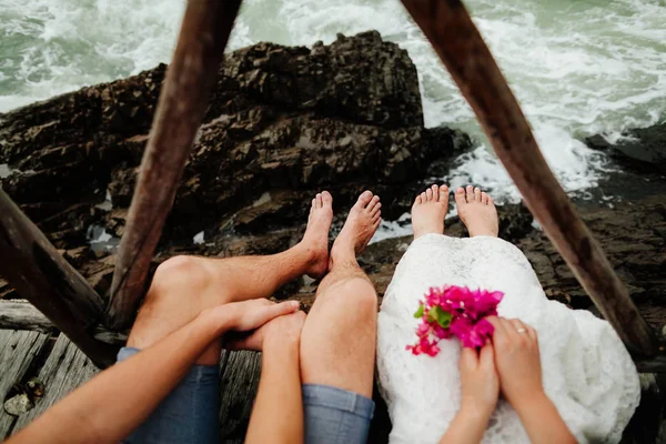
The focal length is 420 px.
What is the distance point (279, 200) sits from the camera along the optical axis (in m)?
5.30

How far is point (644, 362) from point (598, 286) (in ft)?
1.74

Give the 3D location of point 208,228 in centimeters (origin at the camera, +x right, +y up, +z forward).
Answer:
(-160, -8, 536)

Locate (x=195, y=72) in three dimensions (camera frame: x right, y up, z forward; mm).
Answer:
(-362, 394, 1103)

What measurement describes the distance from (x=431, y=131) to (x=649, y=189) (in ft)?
9.84

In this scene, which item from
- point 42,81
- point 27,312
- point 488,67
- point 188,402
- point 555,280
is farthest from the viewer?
point 42,81

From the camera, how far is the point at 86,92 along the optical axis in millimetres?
6141

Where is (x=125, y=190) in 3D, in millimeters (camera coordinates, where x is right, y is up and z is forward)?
(-2675, 409, 5398)

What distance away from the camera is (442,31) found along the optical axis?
1.03 m

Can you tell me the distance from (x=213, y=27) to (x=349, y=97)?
502 cm

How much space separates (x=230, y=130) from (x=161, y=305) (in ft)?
13.0

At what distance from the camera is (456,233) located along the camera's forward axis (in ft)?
15.7

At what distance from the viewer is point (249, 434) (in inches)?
58.8

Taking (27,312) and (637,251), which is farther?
(637,251)

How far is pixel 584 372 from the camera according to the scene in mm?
1638

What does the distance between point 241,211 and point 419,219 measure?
9.47 ft

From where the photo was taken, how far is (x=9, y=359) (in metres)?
2.47

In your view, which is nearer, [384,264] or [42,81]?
[384,264]

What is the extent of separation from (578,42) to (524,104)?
98.5 inches

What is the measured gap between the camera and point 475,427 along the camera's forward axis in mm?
1428

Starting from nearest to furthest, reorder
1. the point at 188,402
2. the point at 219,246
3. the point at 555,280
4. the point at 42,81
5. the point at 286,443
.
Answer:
the point at 286,443 < the point at 188,402 < the point at 555,280 < the point at 219,246 < the point at 42,81

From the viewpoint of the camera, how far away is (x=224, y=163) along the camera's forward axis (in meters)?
5.30

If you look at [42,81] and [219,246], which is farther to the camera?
[42,81]
